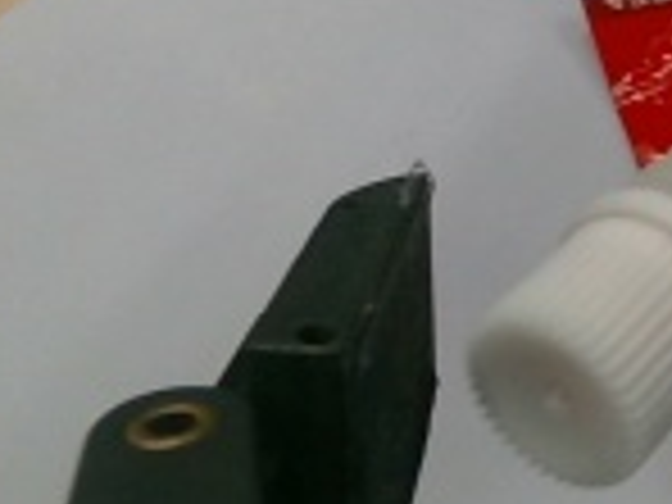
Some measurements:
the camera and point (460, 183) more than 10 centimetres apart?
Yes.
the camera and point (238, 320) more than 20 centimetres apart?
Yes.
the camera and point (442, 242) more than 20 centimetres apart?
Yes.
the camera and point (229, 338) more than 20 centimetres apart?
Yes.
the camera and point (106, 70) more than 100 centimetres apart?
No.
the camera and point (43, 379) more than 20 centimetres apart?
Yes.
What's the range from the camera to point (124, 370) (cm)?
The distance between the lens and point (124, 370) is 32.1 centimetres.
